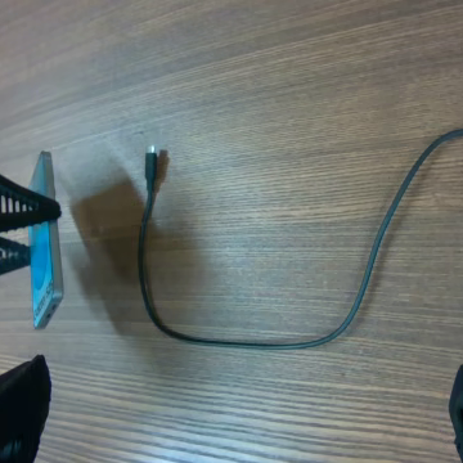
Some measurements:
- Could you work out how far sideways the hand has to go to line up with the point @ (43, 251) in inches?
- Roughly 6.6 inches to the left.
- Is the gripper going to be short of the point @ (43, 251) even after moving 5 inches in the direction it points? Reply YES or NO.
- YES
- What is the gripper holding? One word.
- Slab
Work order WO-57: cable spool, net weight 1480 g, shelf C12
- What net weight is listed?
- The listed net weight is 1480 g.
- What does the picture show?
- A black gripper holds a thin blue and grey rectangular object at the left, above a wood-grain surface with a dark cable lying on it.
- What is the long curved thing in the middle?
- It is a dark cable with a metal-tipped connector at one end.
